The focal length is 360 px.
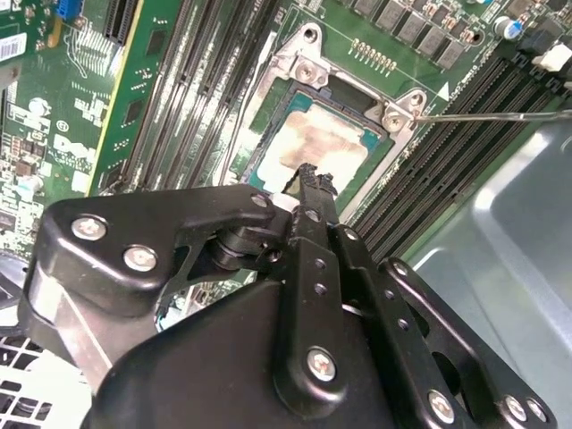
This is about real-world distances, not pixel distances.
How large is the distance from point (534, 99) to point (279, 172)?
0.121 m

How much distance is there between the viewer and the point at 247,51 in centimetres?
14.6

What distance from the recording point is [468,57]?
0.150 metres

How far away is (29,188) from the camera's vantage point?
7.08 inches

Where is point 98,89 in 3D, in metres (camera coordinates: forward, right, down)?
(0.155, -0.082, -0.054)

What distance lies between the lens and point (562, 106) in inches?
6.31

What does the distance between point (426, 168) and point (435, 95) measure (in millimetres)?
37

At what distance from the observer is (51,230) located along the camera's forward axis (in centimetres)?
6.4

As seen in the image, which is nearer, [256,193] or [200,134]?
[256,193]

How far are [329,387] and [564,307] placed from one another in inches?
4.95

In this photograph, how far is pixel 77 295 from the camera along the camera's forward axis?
0.215 ft

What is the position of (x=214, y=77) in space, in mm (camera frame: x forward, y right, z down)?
(151, -30, -58)

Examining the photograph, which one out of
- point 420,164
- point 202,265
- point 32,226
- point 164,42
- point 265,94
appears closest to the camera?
point 202,265

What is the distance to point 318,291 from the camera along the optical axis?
0.083 m

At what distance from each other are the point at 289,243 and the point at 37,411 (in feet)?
0.725

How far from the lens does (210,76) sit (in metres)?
0.151

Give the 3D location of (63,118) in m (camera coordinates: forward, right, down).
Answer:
(0.162, -0.102, -0.044)

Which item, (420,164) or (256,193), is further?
(420,164)

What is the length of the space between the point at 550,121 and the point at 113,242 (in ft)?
0.637

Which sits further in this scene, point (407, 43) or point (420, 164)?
point (420, 164)

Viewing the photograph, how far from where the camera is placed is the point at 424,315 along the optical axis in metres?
0.105

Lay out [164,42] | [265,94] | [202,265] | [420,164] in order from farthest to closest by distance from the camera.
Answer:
[420,164], [265,94], [164,42], [202,265]

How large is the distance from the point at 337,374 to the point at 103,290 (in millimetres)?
45
